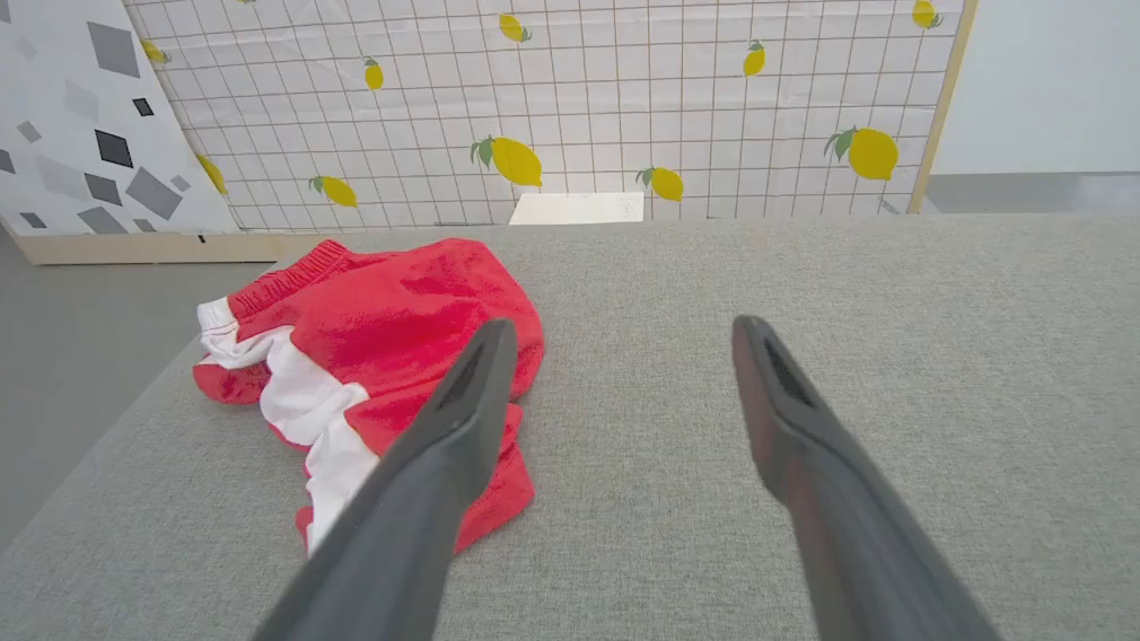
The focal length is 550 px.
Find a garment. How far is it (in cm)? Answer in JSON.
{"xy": [336, 340], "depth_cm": 26.0}
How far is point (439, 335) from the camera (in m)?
0.291
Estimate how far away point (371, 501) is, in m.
0.067
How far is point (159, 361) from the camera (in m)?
0.925
